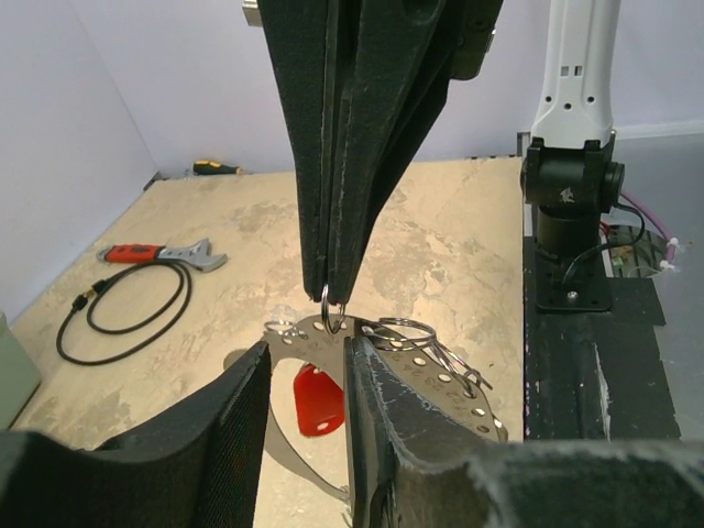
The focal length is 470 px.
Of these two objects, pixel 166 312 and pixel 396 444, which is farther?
pixel 166 312

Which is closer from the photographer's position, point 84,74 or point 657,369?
point 657,369

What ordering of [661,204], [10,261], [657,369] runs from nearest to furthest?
[657,369] → [661,204] → [10,261]

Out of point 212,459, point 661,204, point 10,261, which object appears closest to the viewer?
point 212,459

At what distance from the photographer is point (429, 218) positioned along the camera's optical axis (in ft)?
2.18

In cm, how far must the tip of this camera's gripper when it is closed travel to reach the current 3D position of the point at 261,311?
45.0

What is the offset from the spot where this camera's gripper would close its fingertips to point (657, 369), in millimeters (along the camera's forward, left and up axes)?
(263, -275, -65)

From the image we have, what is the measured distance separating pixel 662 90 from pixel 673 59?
1.67 inches

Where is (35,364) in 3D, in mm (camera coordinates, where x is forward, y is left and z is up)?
(595, 411, -131)

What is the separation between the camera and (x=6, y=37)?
2.298 ft

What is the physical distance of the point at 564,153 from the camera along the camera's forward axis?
432 mm

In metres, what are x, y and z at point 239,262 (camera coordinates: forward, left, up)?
(0.677, 0.163, 0.002)

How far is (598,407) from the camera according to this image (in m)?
0.40

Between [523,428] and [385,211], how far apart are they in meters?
0.38

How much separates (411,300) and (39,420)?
446 mm

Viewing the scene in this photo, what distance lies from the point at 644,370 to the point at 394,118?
0.41 meters

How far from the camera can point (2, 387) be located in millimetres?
508

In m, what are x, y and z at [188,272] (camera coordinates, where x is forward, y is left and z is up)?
(0.680, 0.238, -0.012)

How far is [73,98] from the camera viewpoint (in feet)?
2.67

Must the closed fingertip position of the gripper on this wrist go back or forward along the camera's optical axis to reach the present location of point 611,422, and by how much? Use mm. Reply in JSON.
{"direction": "forward", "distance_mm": 235}

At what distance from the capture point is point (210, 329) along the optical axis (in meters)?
0.58

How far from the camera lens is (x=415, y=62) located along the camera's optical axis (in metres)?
0.10

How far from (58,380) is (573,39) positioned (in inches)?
25.84

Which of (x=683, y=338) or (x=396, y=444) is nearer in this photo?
(x=396, y=444)

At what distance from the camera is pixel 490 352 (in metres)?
0.47

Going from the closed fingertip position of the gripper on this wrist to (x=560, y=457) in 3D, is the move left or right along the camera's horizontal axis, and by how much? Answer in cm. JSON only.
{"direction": "right", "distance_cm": 2.7}

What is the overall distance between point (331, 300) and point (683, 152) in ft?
2.31
